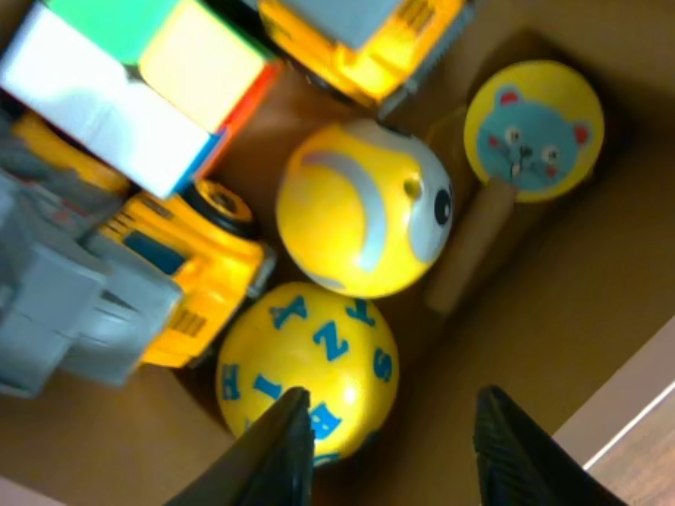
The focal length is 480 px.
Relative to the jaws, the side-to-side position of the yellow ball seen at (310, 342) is 2.7 centimetres left.
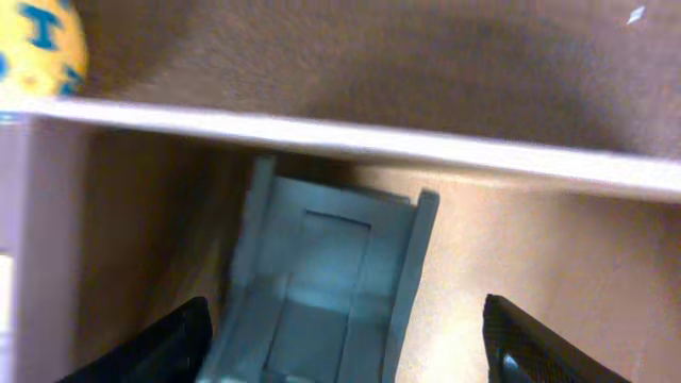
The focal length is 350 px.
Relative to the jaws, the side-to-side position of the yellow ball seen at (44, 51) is 10.2 centimetres left.
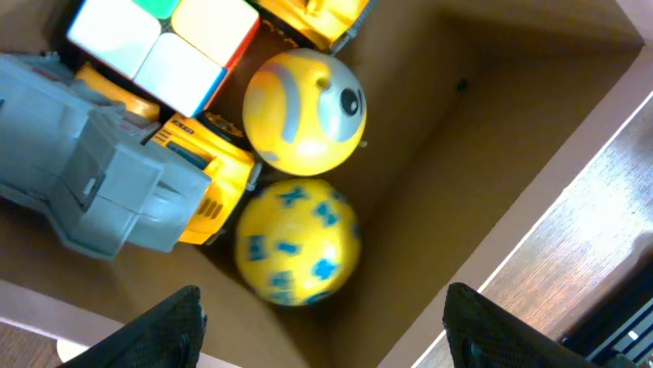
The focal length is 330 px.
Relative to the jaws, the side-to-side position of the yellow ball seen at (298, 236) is 1.2 centimetres left.
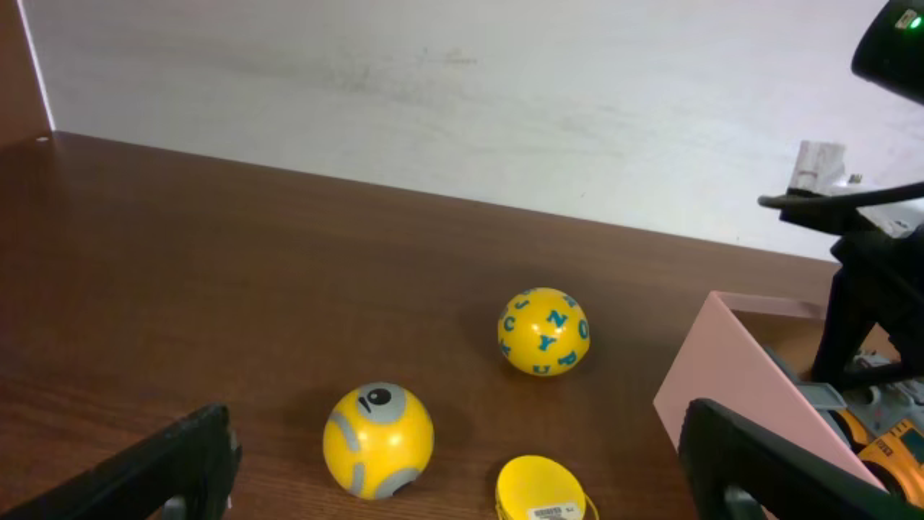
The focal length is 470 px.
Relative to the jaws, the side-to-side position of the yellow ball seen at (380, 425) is 4.0 centimetres left.
